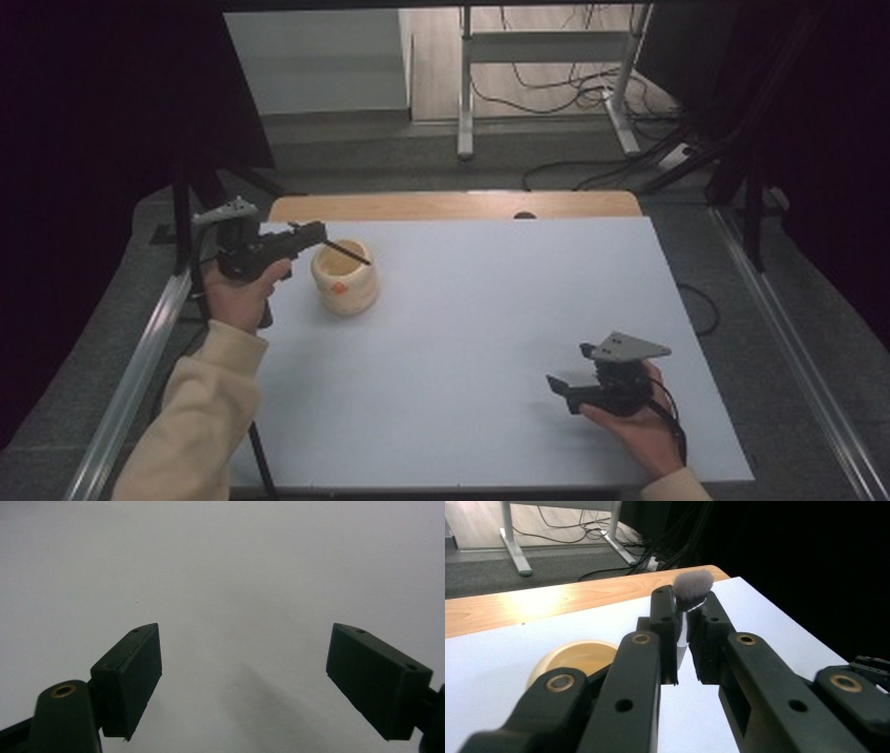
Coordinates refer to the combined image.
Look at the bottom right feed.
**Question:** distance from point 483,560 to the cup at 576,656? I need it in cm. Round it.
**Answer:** 155 cm

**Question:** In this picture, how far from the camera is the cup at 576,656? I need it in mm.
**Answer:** 220 mm

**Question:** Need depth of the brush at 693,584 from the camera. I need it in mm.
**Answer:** 94 mm

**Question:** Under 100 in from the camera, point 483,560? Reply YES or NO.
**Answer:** YES

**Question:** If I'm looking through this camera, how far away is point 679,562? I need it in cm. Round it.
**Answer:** 175 cm

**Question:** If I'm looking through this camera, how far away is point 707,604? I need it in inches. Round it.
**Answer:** 4 in

